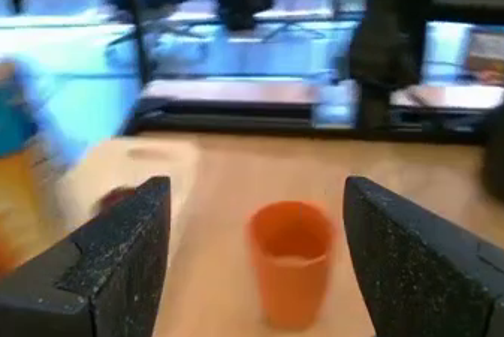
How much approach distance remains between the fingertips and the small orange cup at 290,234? 11 inches from the fingertips.
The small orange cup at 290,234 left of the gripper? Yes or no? no
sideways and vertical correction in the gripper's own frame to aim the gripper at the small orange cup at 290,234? Shift 3 inches right and 8 inches down.
